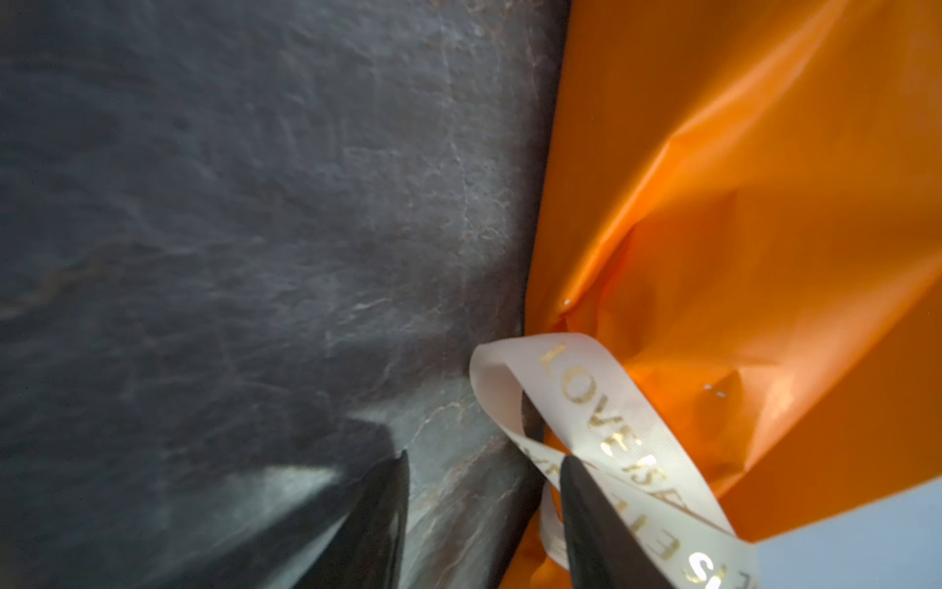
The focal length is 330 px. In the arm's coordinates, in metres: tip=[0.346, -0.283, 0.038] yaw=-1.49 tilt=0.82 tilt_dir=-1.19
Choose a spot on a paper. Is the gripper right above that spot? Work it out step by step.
Paper: at (739, 204)
Where the gripper would land: (426, 444)
Offset right in the image ≈ 0.044 m
Offset up in the image ≈ 0.072 m
Image right, in the arm's axes = (cos(yaw), sin(yaw)) = (cos(-1.49), sin(-1.49)) = (0.081, -0.997)
Image up, in the arm's axes = (-sin(yaw), cos(yaw)) = (0.997, 0.081)
Move = offset right × image right + offset up × image up = 0.044 × (0.081, -0.997) + 0.072 × (0.997, 0.081) = (0.075, -0.038) m
New position = tip + move = (0.346, -0.283) + (0.075, -0.038) = (0.421, -0.321) m
Distance to move = √(0.075² + (-0.038)²) = 0.084 m
Lined up (within 0.02 m)? 0.084 ≥ 0.02, so no
